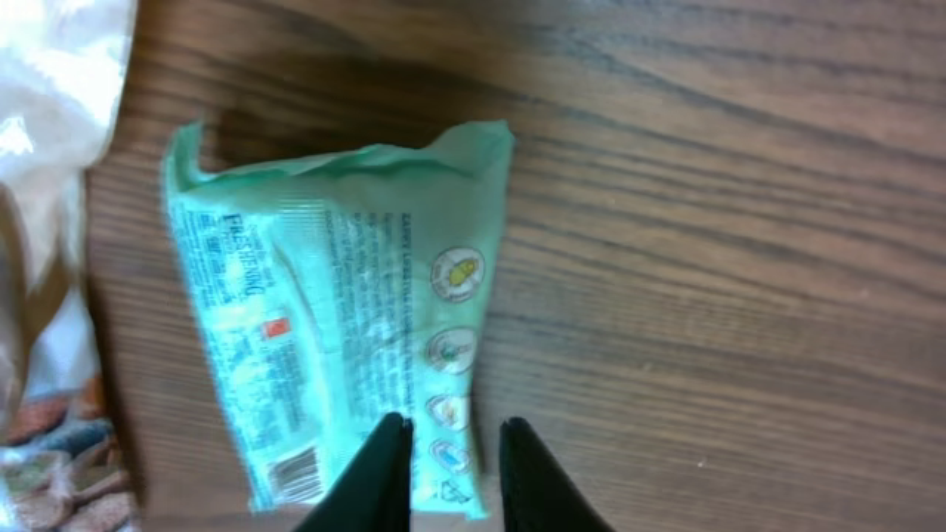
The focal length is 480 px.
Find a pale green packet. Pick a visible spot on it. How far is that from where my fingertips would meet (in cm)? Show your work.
Where the fingertips would meet: at (467, 439), depth ≈ 9.5 cm
Pale green packet: at (340, 243), depth ≈ 9.8 cm
Ahead = object depth - fingertip depth = 9.8 - 9.5 = 0.3 cm
Right of the fingertips ≈ -2.6 cm
Down from the fingertips ≈ -3.9 cm
Straight-line distance = √(ahead² + right² + down²) = √(0.3² + (-2.6)² + (-3.9)²) = 4.7 cm
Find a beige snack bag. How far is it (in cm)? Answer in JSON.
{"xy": [64, 37], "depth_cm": 9.1}
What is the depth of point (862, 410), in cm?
14.8
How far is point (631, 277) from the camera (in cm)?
13.2
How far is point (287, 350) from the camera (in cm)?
11.4
